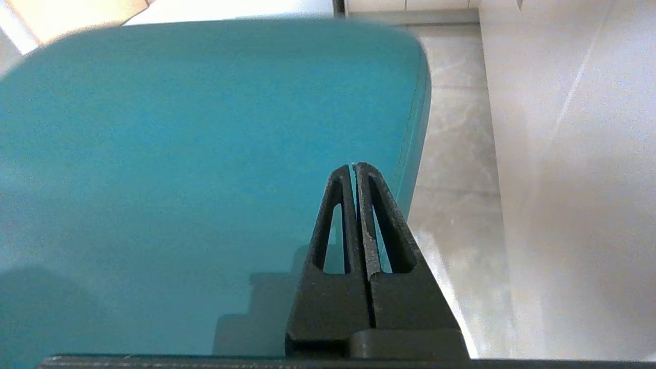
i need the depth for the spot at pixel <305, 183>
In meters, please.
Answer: Roughly 0.200 m
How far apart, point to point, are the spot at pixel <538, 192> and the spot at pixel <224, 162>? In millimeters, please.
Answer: Roughly 546 mm
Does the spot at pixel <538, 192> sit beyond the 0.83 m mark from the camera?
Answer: No
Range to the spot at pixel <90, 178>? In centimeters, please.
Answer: Roughly 23.3 cm
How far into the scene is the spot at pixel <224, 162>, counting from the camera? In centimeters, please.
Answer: Roughly 22.0 cm
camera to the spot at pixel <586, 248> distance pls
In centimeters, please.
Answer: Roughly 38.4 cm
